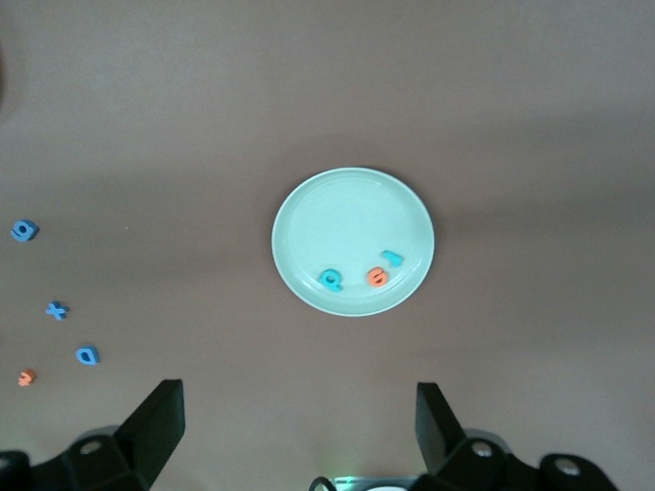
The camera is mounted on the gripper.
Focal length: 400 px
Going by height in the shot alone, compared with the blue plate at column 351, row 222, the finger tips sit lower.
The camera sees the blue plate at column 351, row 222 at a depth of 19.5 in.
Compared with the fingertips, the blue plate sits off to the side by 1.6 in to the right.
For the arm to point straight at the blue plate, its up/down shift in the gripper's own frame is 2.0 in up.
